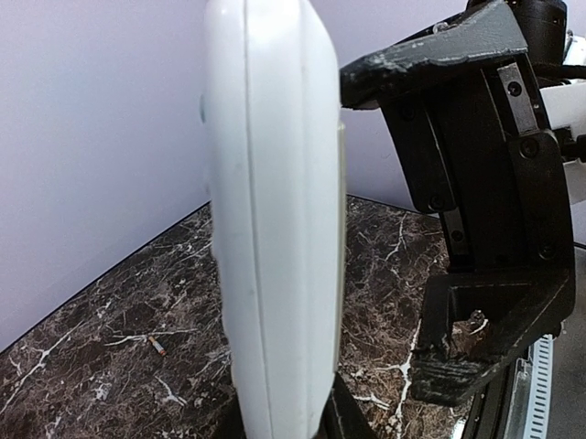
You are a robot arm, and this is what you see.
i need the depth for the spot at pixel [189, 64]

approx. 0.684 meters

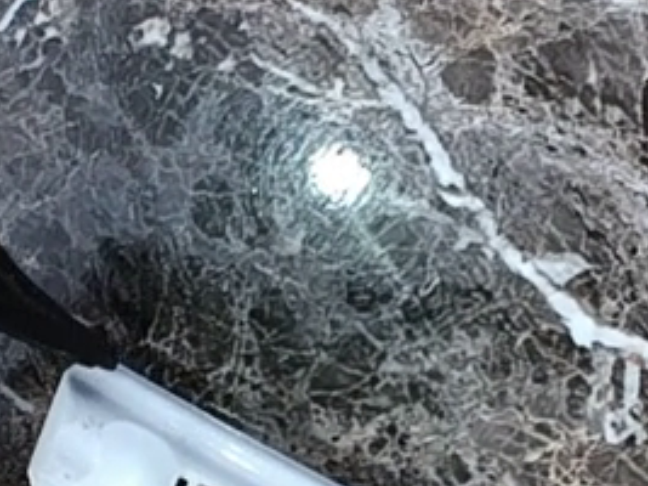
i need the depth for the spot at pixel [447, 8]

approx. 0.234 meters

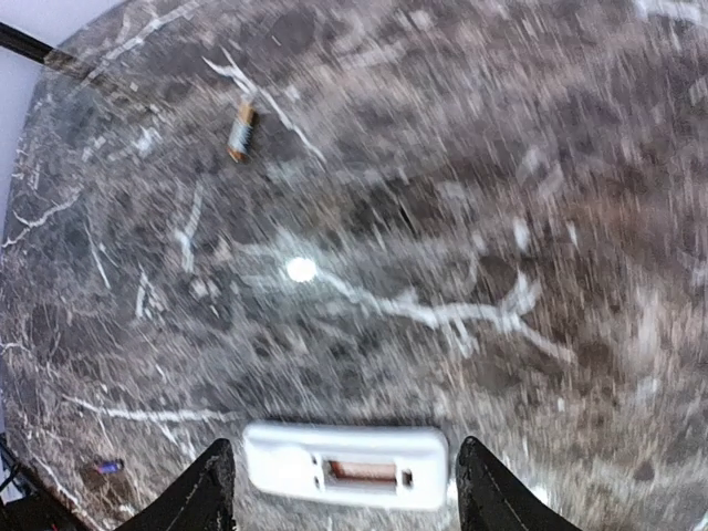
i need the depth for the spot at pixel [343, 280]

approx. 0.231 meters

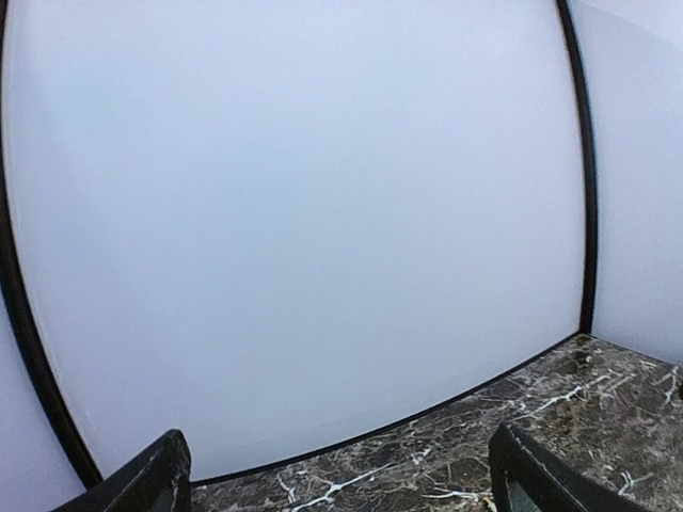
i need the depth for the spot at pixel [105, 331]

approx. 0.456 meters

